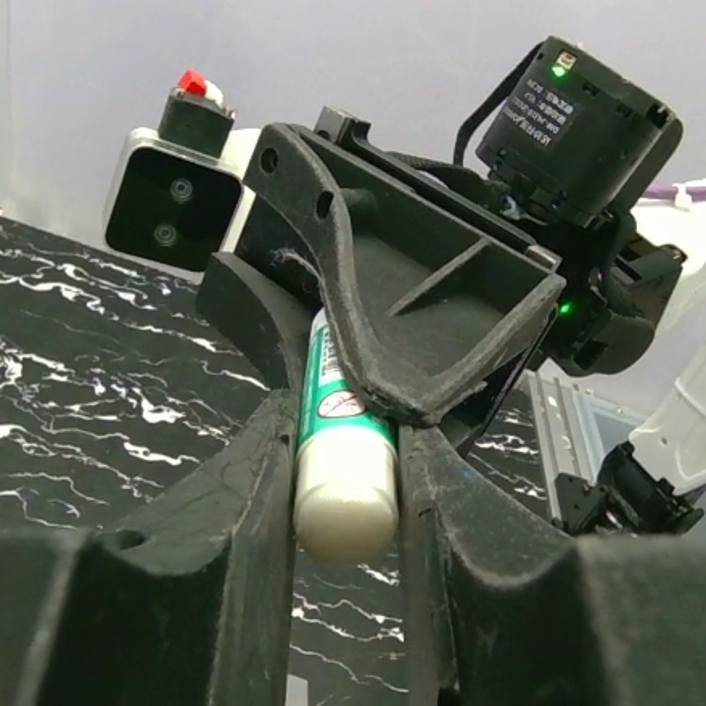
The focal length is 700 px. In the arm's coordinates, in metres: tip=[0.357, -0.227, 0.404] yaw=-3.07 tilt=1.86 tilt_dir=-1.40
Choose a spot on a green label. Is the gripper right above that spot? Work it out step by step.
Green label: pixel (330, 404)
Where the gripper would land: (347, 409)
Gap right in the image ≈ -0.007 m
Gap up in the image ≈ -0.016 m
Image right, in the arm's axes = (cos(yaw), sin(yaw)) = (cos(-3.07), sin(-3.07)) = (-0.997, -0.072)
Image up, in the arm's axes = (-sin(yaw), cos(yaw)) = (0.072, -0.997)
Move = gap right × image right + gap up × image up = -0.007 × (-0.997, -0.072) + (-0.016) × (0.072, -0.997) = (0.006, 0.016) m
Goal = tip + move = (0.357, -0.227) + (0.006, 0.016) = (0.363, -0.211) m
Distance to move = √(0.006² + 0.016²) = 0.017 m
Lined up (within 0.02 m)? 0.017 < 0.02, so yes
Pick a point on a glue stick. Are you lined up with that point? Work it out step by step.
Glue stick: pixel (344, 513)
Where the gripper would land: (347, 409)
Gap right in the image ≈ -0.004 m
Gap up in the image ≈ -0.040 m
Image right, in the arm's axes = (cos(yaw), sin(yaw)) = (cos(-3.07), sin(-3.07)) = (-0.997, -0.072)
Image up, in the arm's axes = (-sin(yaw), cos(yaw)) = (0.072, -0.997)
Move = gap right × image right + gap up × image up = -0.004 × (-0.997, -0.072) + (-0.040) × (0.072, -0.997) = (0.001, 0.040) m
Goal = tip + move = (0.357, -0.227) + (0.001, 0.040) = (0.358, -0.187) m
Distance to move = √(0.001² + 0.040²) = 0.040 m
Lined up (within 0.02 m)? 0.040 ≥ 0.02, so no
